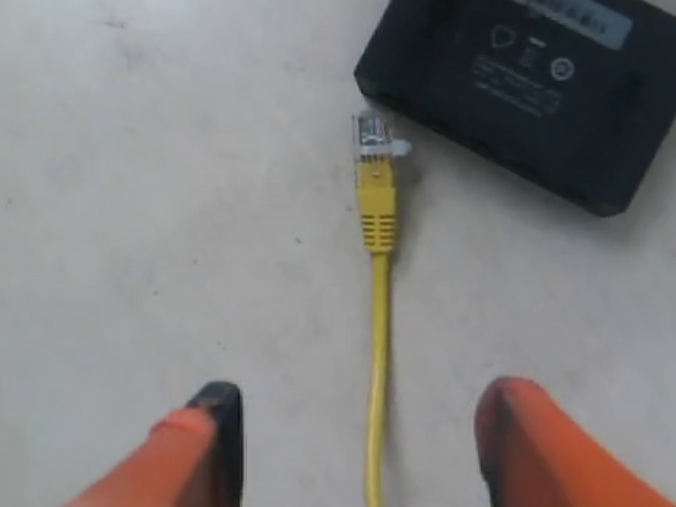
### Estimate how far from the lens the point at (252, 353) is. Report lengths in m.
Maybe 0.22 m.

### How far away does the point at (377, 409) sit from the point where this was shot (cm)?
It's roughly 21 cm from the lens.

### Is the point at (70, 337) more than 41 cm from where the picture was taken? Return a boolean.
false

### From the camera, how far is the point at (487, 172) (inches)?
About 8 in from the camera.

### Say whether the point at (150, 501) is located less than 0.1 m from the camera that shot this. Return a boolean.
true

